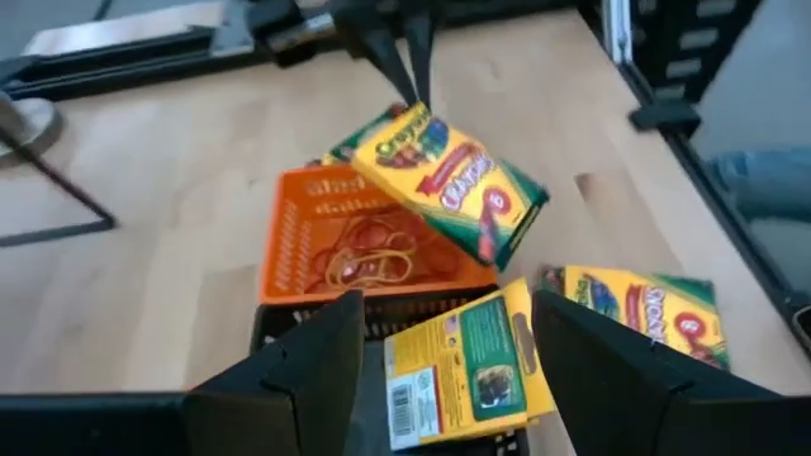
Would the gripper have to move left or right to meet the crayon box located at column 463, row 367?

Right

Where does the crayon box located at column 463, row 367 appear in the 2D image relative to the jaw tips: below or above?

Below

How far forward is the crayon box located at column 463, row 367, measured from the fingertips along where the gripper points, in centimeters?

~9.6 centimeters

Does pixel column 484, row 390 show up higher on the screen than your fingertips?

No

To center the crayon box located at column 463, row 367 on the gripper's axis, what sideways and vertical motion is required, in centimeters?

Right 2.0 centimeters, down 9.6 centimeters

